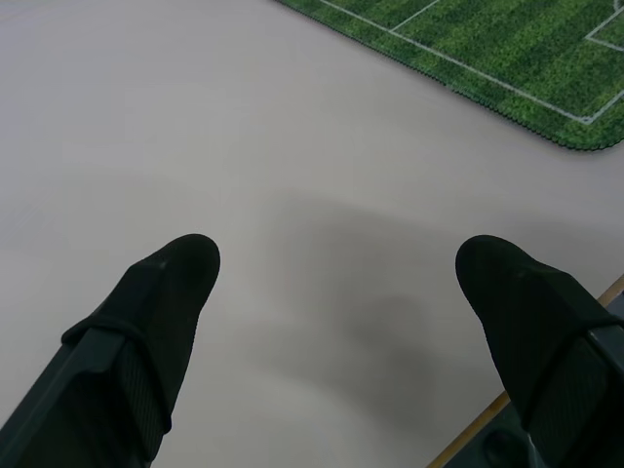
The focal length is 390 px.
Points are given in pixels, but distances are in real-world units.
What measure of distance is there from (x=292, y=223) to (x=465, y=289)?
6.9 centimetres

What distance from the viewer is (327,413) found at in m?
0.109

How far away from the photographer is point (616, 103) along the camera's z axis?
145 mm

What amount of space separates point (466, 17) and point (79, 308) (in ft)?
0.740

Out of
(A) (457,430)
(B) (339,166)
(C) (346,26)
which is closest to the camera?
(A) (457,430)

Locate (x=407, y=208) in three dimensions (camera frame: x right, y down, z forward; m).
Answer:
(0.035, -0.010, 0.140)

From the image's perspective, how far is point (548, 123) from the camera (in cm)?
14.7

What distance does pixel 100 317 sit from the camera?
6.3cm

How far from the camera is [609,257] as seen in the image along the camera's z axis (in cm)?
11.5

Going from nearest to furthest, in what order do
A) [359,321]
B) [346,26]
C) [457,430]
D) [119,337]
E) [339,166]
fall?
[119,337], [457,430], [359,321], [339,166], [346,26]

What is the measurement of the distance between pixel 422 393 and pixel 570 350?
0.166ft

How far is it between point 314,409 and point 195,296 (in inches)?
1.96

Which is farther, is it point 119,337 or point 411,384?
point 411,384

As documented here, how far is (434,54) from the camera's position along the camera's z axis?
7.30 inches

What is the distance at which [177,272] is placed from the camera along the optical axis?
8.1cm

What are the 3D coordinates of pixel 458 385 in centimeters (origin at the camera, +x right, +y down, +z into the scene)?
(4.0, 4.1, 10.4)

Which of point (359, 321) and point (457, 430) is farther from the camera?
point (359, 321)

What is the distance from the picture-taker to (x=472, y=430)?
0.325 ft

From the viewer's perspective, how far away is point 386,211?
5.57 inches

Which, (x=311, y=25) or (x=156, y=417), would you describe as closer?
(x=156, y=417)

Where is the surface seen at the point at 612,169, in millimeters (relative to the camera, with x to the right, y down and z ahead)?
(104, -23, 131)

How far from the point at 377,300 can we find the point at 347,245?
2.4cm

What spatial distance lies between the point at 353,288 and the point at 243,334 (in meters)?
0.039
